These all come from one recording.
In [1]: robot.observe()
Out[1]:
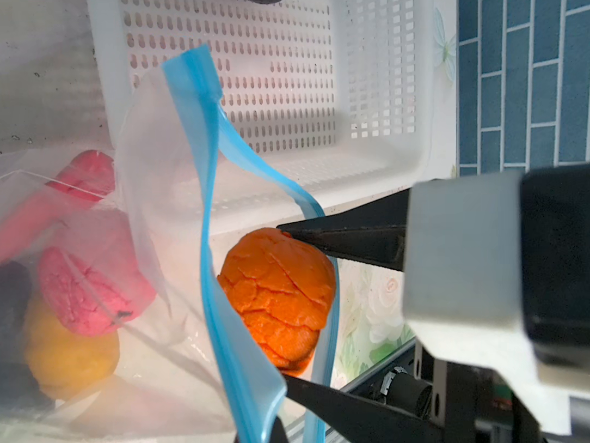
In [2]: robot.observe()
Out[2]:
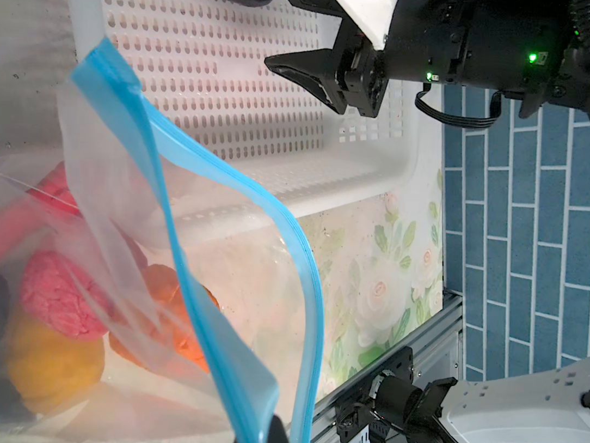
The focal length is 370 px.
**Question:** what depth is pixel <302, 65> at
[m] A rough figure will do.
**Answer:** around 0.27 m

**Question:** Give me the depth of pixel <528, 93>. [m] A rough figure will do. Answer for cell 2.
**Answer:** around 0.23 m

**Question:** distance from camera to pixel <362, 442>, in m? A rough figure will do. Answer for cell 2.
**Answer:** around 0.61 m

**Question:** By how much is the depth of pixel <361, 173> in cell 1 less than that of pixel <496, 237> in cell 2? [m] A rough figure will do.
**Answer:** 0.35 m

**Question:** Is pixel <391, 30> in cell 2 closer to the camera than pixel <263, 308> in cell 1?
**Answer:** no

